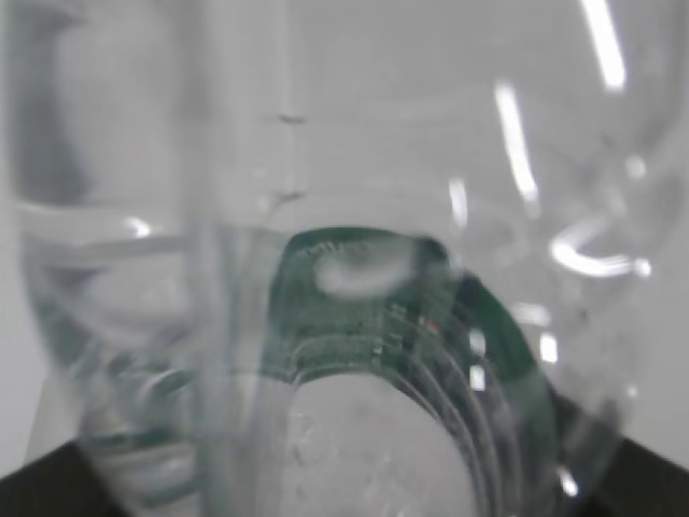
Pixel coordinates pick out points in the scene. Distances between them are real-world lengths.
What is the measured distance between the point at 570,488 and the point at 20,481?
0.070 m

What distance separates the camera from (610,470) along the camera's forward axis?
6.8cm

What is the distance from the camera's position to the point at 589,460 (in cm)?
7.1

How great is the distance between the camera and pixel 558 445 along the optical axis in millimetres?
76

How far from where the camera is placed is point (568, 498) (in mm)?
70

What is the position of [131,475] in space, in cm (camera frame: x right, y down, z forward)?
(-3.0, 3.3, 7.4)

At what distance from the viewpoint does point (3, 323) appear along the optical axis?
0.325 m

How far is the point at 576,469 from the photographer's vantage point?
7.0 centimetres

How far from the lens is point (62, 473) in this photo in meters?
0.068

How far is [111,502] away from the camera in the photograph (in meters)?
0.065

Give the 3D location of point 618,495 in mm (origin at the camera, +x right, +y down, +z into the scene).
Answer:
(32, 30, 62)

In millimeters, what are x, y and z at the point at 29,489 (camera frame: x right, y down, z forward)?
(-38, 30, 64)

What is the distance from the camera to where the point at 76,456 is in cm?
7.3
